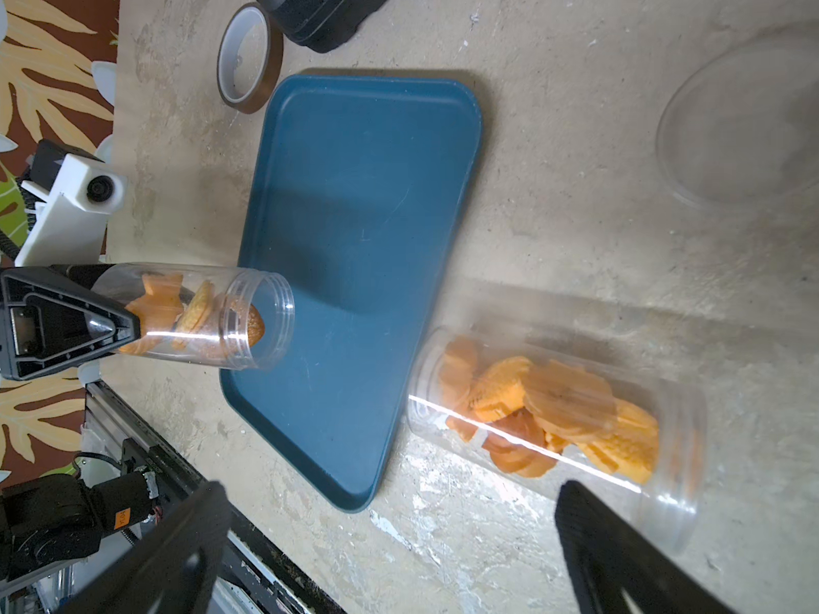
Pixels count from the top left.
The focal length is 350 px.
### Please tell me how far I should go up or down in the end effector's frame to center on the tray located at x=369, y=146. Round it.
up: 3 inches

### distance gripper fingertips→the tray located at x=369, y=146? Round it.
10 inches

